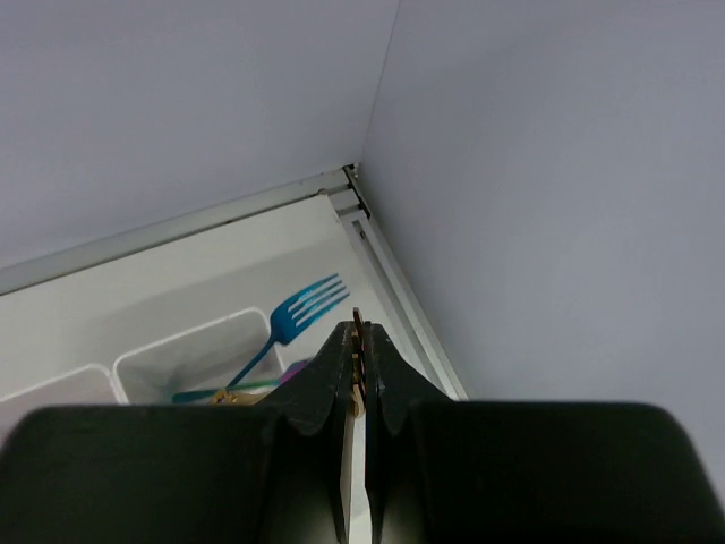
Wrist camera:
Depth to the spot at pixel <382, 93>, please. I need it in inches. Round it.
17 inches
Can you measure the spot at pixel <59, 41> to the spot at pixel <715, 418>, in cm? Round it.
42 centimeters
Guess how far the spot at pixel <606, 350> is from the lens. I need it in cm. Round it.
28 centimeters
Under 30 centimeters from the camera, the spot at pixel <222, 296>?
Nope
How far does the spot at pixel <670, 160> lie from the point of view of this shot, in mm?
205 millimeters
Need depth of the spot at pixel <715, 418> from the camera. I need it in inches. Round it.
9 inches
